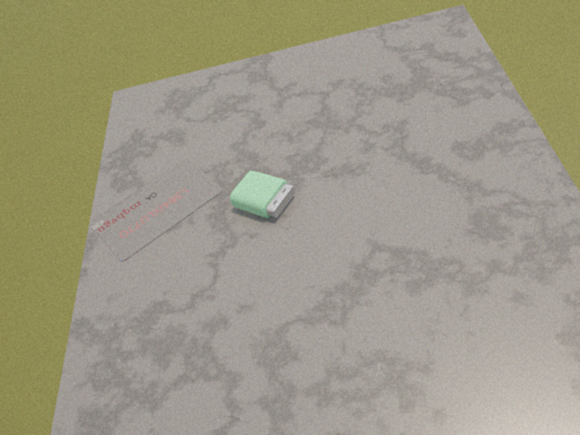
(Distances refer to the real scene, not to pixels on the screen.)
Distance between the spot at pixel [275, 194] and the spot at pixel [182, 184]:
82 millimeters
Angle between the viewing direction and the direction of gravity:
44 deg
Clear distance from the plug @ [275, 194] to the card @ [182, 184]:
19 millimeters
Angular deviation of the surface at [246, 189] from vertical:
90 deg
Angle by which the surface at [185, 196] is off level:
0 deg
